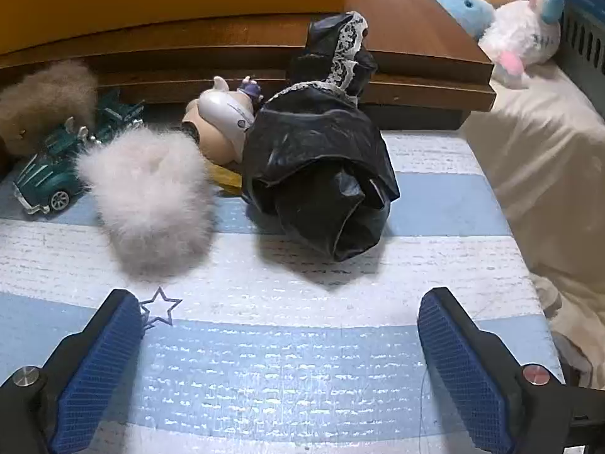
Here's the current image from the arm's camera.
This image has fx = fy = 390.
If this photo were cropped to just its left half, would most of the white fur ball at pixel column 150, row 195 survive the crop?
yes

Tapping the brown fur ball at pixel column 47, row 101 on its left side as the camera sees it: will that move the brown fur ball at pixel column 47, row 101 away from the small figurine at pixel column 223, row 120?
no

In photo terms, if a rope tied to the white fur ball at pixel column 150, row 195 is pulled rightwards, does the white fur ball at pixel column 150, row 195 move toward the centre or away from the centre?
toward the centre

